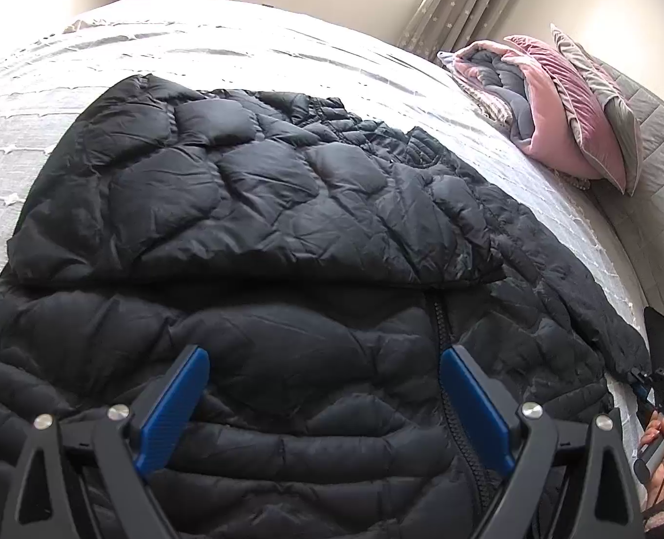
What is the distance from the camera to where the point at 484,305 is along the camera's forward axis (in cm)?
20.1

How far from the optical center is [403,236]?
192 millimetres

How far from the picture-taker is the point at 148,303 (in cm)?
11.9

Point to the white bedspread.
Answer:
(4, 166)

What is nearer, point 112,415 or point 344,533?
point 112,415

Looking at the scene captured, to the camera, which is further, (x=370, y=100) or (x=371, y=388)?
(x=370, y=100)

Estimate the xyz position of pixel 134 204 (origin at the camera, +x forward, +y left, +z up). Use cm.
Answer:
(13.1, 10.3, 3.5)

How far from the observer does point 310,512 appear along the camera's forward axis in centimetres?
9.4

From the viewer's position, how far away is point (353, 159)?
233 mm

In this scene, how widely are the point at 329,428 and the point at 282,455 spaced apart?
1.01 inches

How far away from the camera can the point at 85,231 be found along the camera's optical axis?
11.4 centimetres

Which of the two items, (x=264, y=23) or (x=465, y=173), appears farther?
(x=264, y=23)

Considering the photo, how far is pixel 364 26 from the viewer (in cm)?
162.4

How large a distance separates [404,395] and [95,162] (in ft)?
0.75

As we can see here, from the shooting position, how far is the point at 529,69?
0.63 m

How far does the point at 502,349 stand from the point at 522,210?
268 millimetres

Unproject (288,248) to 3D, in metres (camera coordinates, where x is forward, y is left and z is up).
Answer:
(0.147, 0.021, 0.011)

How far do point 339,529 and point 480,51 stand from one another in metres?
1.31
